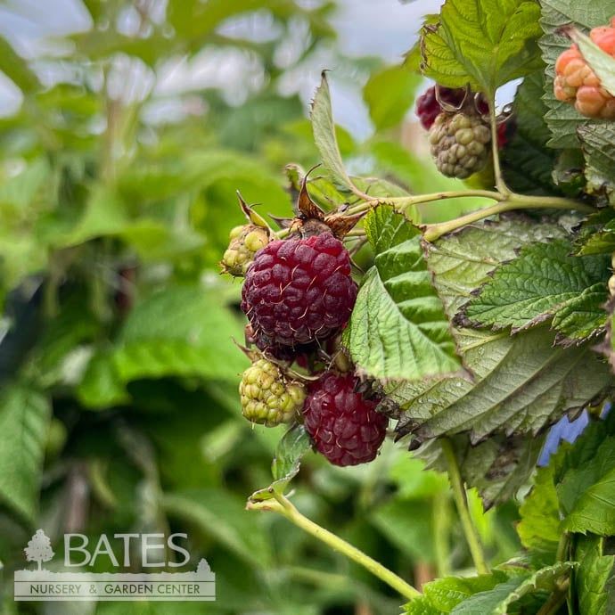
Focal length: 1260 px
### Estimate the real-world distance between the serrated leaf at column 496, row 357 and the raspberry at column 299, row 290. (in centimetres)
Somewhere around 4.1 cm.

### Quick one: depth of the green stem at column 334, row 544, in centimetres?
Maybe 26.1 cm.

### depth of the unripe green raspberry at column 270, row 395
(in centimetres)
Somewhere near 23.6 cm.

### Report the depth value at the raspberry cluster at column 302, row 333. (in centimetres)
Somewhere near 22.6 cm.

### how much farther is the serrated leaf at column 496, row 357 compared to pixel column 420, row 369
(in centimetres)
The serrated leaf at column 496, row 357 is farther by 3.2 cm.

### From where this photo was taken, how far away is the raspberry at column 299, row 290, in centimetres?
22.2 cm.

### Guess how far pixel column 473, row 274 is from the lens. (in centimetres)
I'd say 23.8 cm.

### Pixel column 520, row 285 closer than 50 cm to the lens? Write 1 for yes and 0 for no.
1

